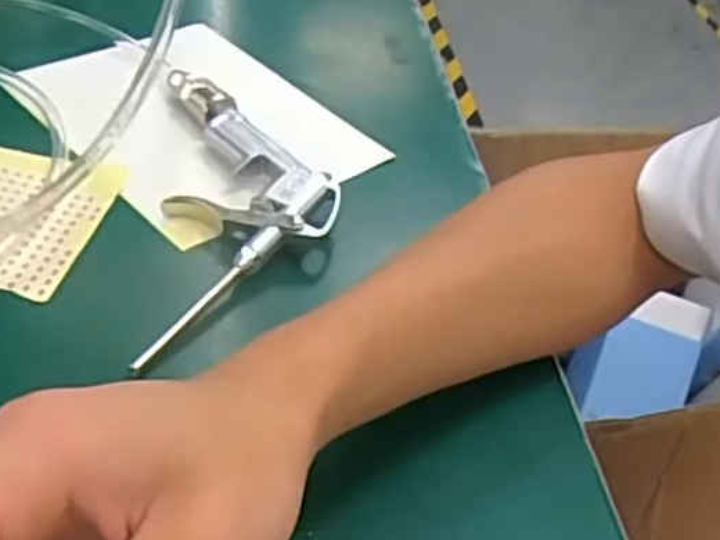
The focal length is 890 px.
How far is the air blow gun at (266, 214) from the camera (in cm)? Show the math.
Edges: (177, 68), (139, 374)
True span ≈ 15.5 cm
Apparent span = √((177 - 139)² + (374 - 68)²) = 308 px
Depth = focal length × true span / apparent span = 890 × 15.5 / 308 = 44.8 cm
